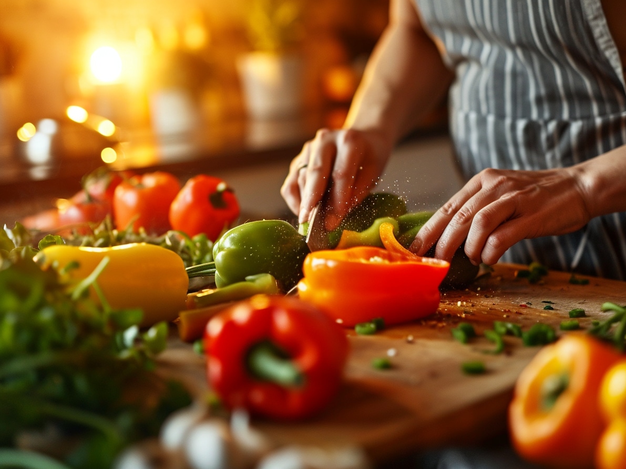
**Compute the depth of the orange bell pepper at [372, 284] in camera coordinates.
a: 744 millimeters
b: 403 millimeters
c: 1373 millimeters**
a

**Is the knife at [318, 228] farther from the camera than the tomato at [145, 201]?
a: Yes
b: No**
b

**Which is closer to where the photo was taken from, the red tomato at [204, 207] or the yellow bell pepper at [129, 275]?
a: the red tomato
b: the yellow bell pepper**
b

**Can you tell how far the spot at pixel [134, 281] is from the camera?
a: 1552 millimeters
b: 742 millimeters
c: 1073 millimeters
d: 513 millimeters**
b

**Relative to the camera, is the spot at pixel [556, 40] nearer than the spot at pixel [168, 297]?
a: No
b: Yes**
a

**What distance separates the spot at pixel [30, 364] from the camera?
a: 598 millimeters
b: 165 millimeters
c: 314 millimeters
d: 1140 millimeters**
a

